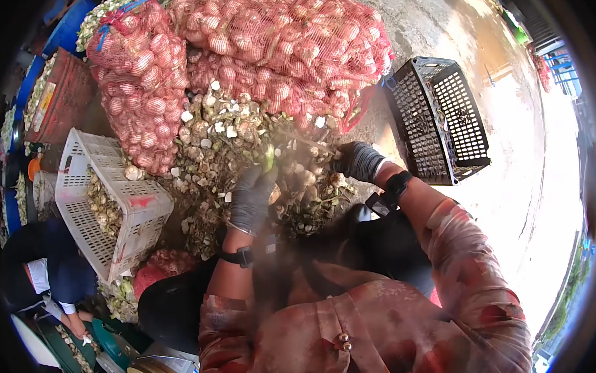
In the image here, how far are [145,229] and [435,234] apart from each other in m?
0.79

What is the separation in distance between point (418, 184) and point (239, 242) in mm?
322

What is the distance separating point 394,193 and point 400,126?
493 mm

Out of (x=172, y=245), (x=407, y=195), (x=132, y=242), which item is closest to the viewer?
(x=407, y=195)

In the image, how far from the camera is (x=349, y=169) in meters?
0.39

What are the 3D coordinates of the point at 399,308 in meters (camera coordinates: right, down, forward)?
(0.123, 0.145, 0.189)

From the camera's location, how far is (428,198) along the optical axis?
0.29m

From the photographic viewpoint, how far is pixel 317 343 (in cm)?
17.4

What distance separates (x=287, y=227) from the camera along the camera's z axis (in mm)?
647

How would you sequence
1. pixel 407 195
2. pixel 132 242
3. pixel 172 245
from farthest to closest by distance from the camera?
pixel 172 245
pixel 132 242
pixel 407 195

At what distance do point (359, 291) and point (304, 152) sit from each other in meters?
0.49

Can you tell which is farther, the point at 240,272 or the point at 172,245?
the point at 172,245

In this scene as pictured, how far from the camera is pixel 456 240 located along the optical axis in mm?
237

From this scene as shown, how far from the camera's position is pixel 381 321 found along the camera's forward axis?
17.9cm

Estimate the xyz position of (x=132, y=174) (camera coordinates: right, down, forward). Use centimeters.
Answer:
(-54.9, -4.7, 50.6)

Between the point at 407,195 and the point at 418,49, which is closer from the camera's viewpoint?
the point at 407,195

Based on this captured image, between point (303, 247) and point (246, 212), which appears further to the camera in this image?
point (303, 247)

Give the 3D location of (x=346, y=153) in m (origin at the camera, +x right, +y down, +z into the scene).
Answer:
(0.098, -0.067, 0.399)

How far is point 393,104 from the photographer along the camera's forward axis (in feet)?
2.24

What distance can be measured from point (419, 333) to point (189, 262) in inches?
29.11

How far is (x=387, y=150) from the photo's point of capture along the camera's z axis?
0.70 m

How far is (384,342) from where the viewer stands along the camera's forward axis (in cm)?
14.9

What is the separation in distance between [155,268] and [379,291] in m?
0.73
